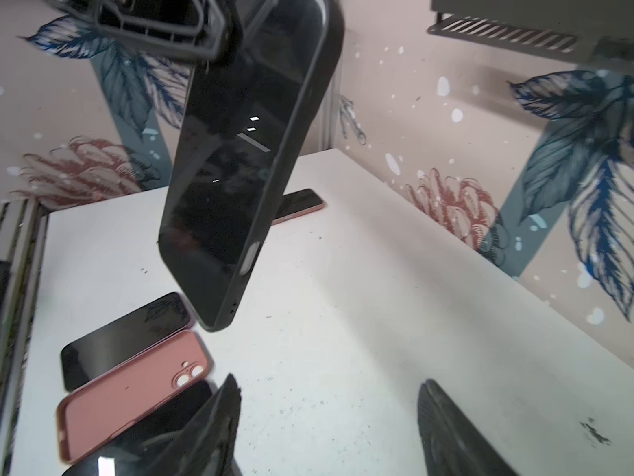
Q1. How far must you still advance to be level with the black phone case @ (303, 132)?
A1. ~0.045 m.

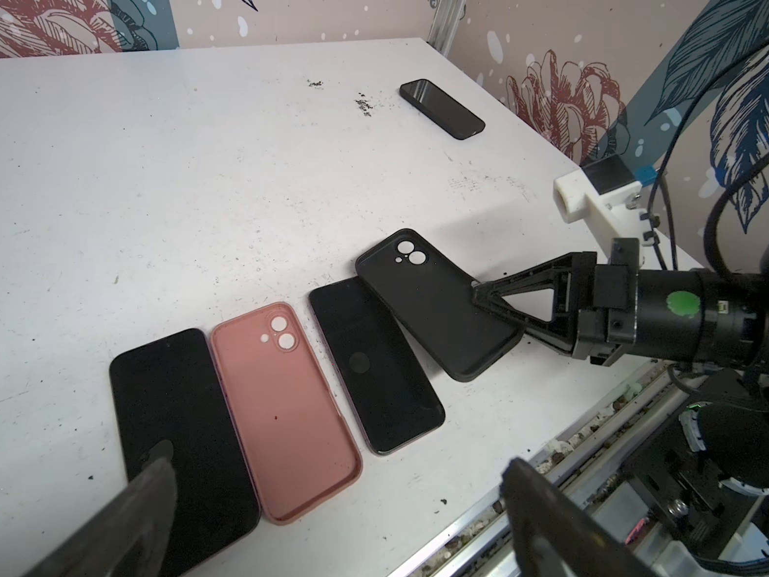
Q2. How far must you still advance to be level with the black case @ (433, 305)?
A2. ~0.194 m.

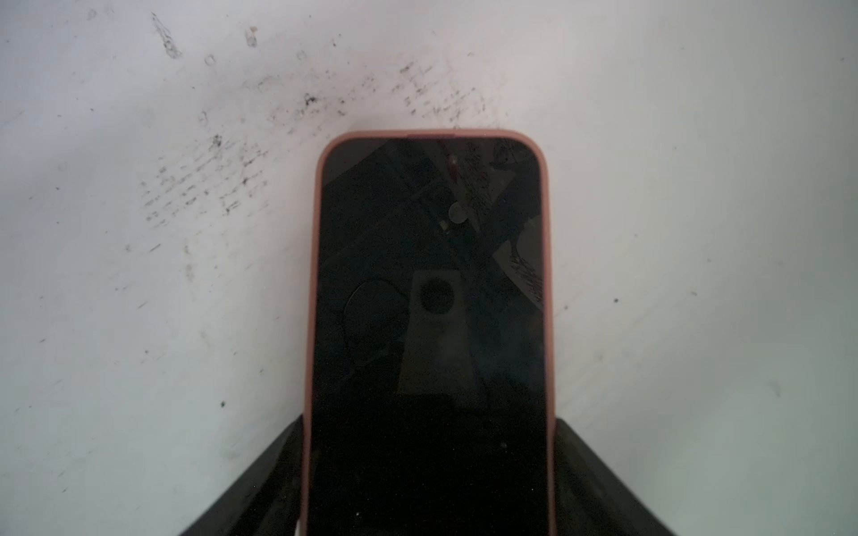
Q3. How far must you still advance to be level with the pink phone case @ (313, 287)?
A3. ~0.018 m.

